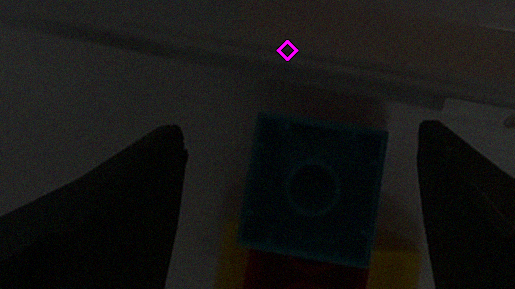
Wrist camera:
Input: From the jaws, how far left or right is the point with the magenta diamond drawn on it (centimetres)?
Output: 0.2 to the left
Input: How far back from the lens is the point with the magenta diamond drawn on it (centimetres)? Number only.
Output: 13.3
